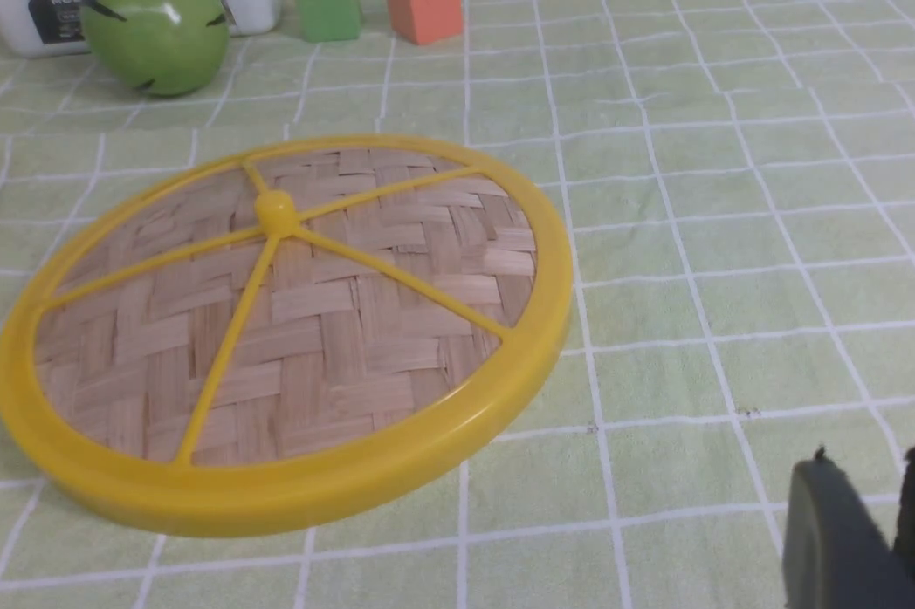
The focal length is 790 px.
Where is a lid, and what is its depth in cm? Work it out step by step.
Location: (284, 323)
Edges: (1, 411), (571, 263)
Size in pixels = √((571 − 1)² + (411 − 263)²) = 589 px
True size ≈ 21.1 cm
Distance = focal length × true size ÷ size in pixels = 790 × 21.1 ÷ 589 = 28.3 cm
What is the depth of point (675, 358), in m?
0.303
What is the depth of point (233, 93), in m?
0.474
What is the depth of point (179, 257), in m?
0.308
